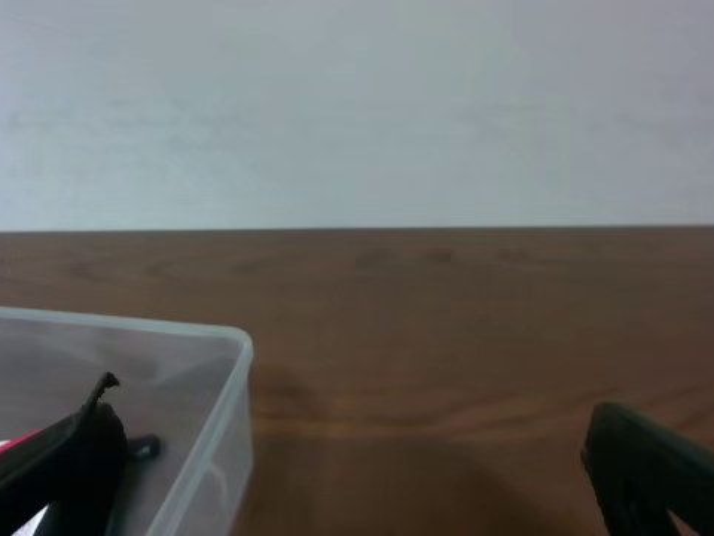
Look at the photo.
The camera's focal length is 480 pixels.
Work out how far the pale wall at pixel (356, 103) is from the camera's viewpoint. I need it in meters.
Around 0.558 m.
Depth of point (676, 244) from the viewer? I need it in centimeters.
Around 59.3 cm.
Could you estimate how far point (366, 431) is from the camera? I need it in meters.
Around 0.345 m.
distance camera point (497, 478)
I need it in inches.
Around 12.2 in.
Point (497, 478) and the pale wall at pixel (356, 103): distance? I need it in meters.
Around 0.419 m.
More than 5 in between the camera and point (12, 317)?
Yes.
